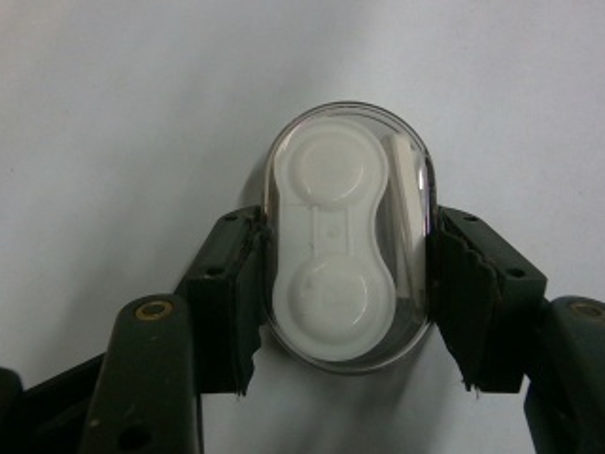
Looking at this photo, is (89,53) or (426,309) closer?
(426,309)

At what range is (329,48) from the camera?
12.6cm

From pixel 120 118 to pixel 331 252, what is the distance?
0.08 meters

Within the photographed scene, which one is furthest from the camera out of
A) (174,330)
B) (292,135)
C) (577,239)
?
(577,239)

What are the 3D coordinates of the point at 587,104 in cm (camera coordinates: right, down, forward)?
(8.5, -3.7, 12.1)

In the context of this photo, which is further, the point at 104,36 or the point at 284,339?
the point at 104,36

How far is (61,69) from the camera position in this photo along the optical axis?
0.12 m

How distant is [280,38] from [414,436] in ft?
0.39

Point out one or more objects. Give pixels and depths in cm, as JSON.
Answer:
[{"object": "case", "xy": [348, 244], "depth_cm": 7.8}]

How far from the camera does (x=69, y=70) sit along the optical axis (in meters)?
0.12

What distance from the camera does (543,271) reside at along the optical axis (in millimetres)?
110

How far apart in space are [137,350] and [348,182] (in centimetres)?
4.8

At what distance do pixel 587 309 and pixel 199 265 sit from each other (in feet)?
0.21

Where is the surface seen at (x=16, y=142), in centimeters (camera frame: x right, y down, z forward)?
(-8.3, -2.4, 11.9)

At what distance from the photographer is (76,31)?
5.03 inches

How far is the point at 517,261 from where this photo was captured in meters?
0.07

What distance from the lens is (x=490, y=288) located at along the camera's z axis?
2.65 inches

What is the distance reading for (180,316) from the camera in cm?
6.8
